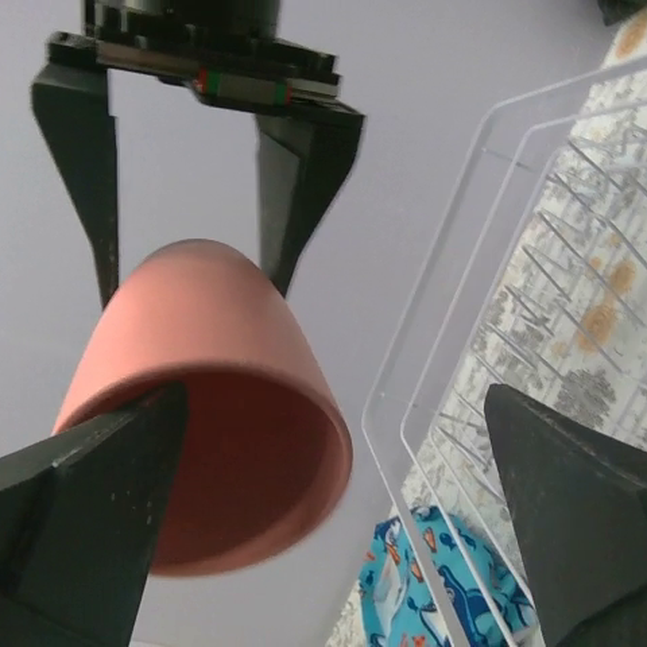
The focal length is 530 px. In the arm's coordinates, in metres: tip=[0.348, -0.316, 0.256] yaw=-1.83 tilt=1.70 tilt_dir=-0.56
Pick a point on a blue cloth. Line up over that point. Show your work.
Blue cloth: pixel (398, 607)
Where the gripper would land: (336, 392)
Offset right in the picture ≈ -0.292 m, ignoring height (the point only appears right of the landing spot because of the viewpoint)
Offset up in the picture ≈ 0.142 m, ignoring height (the point only appears below the landing spot because of the viewpoint)
Picture right, in the arm's axes = (cos(yaw), sin(yaw)) = (cos(-1.83), sin(-1.83)) = (-0.256, -0.967)
Picture up, in the arm's axes = (-sin(yaw), cos(yaw)) = (0.967, -0.256)
Move = offset right * picture right + offset up * picture up = -0.292 * (-0.256, -0.967) + 0.142 * (0.967, -0.256) = (0.212, 0.246) m
Goal = tip + move = (0.348, -0.316) + (0.212, 0.246) = (0.560, -0.070) m
Distance to move = sqrt(0.212^2 + 0.246^2) = 0.325 m
Already lined up (within 0.02 m)? 0.325 >= 0.02, so no
